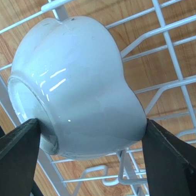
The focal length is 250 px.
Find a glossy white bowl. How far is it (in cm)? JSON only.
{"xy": [77, 90], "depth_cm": 11.8}
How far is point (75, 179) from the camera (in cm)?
24.9
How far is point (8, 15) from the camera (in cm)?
23.5
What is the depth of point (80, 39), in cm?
12.2
